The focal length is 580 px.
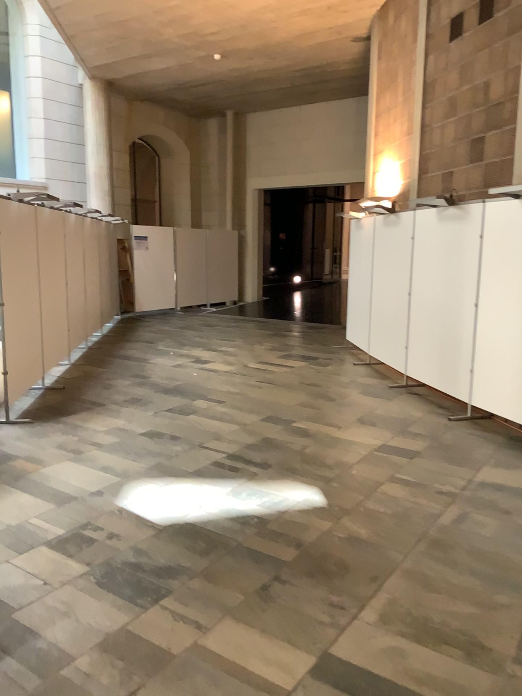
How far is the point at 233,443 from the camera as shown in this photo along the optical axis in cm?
456

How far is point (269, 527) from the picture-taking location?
3.27 metres

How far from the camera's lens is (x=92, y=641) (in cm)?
230

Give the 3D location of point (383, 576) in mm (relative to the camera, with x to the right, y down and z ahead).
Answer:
(593, 1135, 2781)

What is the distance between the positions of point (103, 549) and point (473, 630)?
1800mm

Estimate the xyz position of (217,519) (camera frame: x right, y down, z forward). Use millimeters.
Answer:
(-246, 1038, 3355)

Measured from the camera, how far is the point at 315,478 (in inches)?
154

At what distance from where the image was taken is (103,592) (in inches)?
103

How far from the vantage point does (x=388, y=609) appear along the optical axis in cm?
253

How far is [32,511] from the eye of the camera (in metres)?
3.41

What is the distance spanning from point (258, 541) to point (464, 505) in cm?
133

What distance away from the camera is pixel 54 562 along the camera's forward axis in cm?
286

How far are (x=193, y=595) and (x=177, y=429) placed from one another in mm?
2286

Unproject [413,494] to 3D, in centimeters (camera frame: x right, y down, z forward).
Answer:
(97, 98, 367)

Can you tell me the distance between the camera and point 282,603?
101 inches

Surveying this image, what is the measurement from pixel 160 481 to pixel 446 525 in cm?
181
